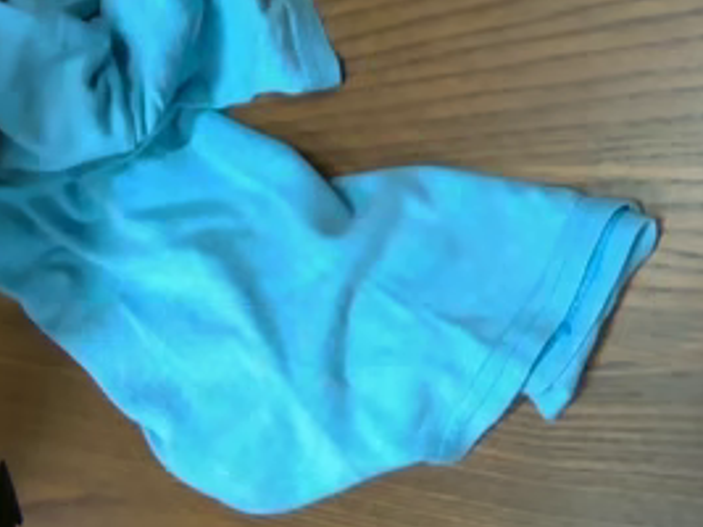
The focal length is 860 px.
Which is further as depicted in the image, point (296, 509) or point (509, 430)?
point (296, 509)

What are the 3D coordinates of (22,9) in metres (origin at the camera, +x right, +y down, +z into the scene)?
(-0.140, -0.109, 0.365)

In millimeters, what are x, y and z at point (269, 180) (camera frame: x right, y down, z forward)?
(-34, -36, 366)

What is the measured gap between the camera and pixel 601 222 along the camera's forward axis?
29.9 centimetres

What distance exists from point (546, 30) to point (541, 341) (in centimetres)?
11.7

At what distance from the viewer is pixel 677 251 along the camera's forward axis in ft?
0.977

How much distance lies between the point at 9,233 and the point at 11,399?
105 mm

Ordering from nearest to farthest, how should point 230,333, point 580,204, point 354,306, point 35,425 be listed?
1. point 580,204
2. point 354,306
3. point 230,333
4. point 35,425

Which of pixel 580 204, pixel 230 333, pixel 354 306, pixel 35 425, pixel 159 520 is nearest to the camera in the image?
pixel 580 204

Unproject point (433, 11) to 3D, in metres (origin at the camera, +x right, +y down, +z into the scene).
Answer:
(0.034, -0.103, 0.340)

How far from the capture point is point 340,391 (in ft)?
1.113

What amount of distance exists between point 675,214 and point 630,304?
3.7 cm

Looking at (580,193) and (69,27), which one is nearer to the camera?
(580,193)

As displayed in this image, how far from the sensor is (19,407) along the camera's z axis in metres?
0.486

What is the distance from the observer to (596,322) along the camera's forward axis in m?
0.305

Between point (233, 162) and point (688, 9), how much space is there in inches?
7.84

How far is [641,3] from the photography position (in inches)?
11.67

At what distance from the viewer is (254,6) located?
35.5cm

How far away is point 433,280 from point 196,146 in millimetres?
136

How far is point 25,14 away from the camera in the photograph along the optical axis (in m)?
0.361

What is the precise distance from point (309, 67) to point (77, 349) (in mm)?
186

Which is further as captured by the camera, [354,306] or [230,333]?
[230,333]

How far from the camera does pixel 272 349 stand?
0.345 metres
